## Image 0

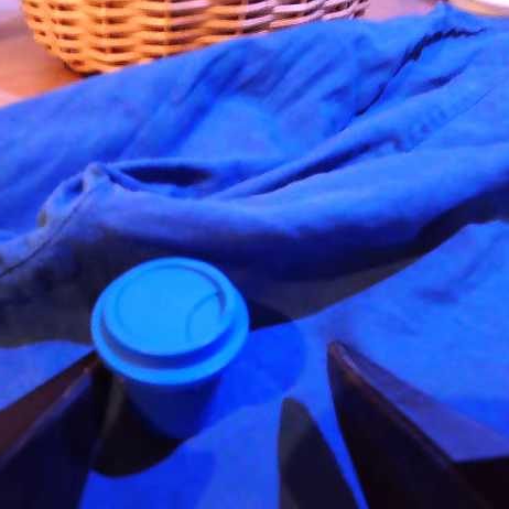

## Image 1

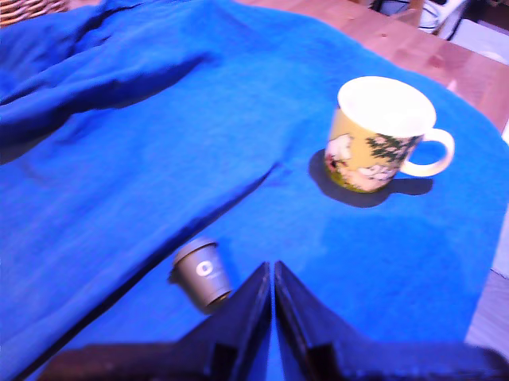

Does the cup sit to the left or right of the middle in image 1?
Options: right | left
right
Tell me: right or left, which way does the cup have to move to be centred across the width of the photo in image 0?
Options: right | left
right
